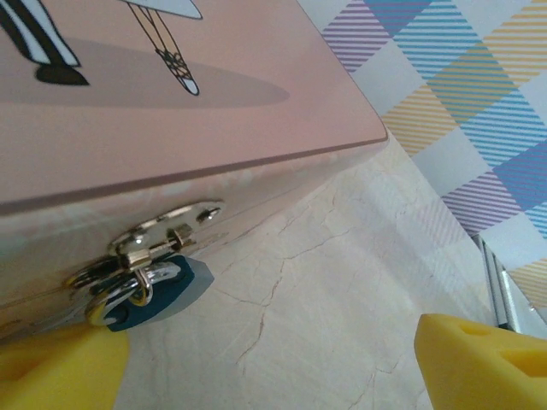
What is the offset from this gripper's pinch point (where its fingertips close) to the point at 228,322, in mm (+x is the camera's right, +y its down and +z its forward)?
(-18, 15, 53)

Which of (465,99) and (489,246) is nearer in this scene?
(465,99)

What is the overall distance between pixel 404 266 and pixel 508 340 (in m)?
0.24

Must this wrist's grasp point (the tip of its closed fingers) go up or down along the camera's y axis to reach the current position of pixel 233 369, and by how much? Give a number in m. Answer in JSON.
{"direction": "down", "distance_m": 0.031}

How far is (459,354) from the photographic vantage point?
2.89 inches

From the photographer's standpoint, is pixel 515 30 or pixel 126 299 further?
pixel 515 30

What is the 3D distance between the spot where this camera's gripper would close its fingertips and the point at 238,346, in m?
0.06

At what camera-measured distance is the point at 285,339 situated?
16.2 centimetres

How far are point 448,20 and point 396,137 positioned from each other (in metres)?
0.18

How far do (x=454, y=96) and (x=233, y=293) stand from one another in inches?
20.51

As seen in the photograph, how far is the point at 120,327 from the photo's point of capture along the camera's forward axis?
8.3 centimetres

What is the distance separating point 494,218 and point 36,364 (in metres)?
0.65

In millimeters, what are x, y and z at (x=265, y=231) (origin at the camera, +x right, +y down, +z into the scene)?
(-2, 15, 193)

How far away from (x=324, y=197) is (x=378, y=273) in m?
0.07

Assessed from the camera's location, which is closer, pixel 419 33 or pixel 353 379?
pixel 353 379

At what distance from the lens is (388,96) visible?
560mm

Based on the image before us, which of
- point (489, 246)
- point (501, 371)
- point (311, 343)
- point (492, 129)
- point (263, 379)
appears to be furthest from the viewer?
point (489, 246)

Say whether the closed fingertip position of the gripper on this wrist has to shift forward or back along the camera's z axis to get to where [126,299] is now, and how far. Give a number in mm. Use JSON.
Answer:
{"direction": "back", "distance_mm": 17}

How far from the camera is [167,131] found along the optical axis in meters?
0.06

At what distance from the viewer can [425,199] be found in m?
0.46

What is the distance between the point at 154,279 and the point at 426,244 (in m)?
0.36

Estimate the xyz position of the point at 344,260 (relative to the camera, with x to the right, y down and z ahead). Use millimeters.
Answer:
(53, 39, 236)

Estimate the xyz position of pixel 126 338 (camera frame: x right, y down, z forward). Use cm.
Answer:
(-3.9, 3.7, 9.3)

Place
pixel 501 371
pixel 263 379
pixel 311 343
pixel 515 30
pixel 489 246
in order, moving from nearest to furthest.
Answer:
pixel 501 371 < pixel 263 379 < pixel 311 343 < pixel 515 30 < pixel 489 246

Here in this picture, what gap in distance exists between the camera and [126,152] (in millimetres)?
55

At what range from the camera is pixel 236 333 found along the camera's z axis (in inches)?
5.70

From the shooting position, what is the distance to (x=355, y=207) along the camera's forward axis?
11.53 inches
